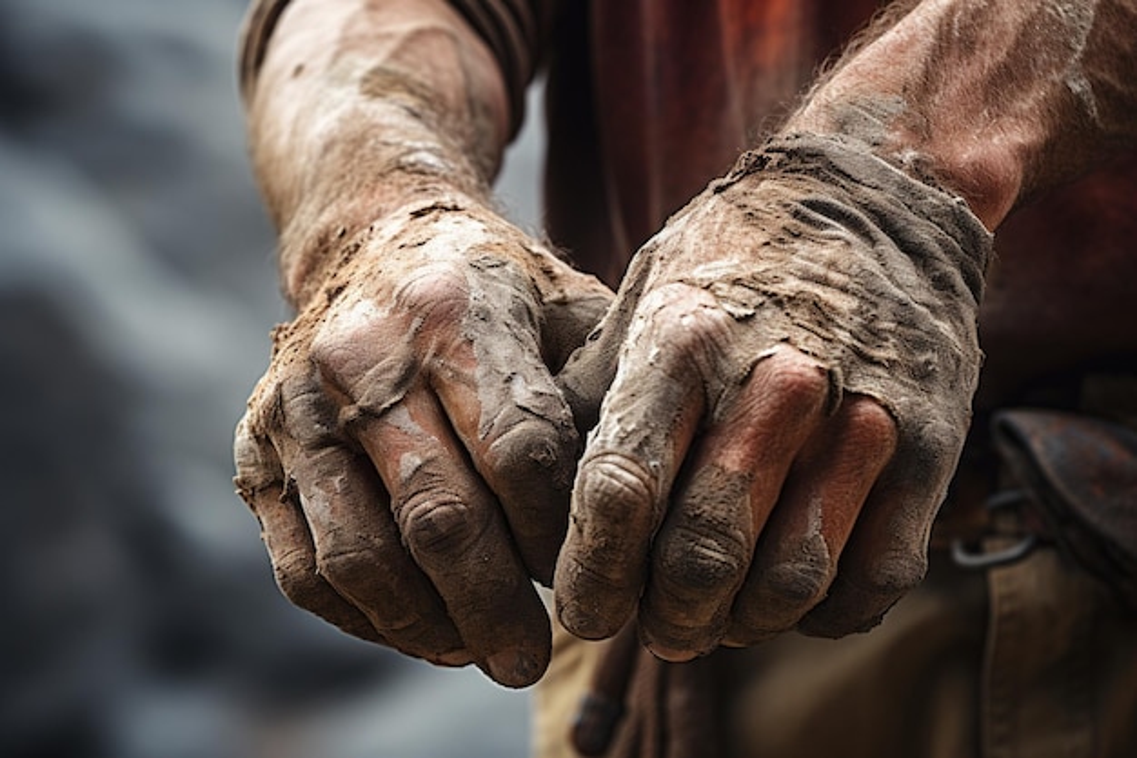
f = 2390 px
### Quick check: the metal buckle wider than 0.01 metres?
Yes.

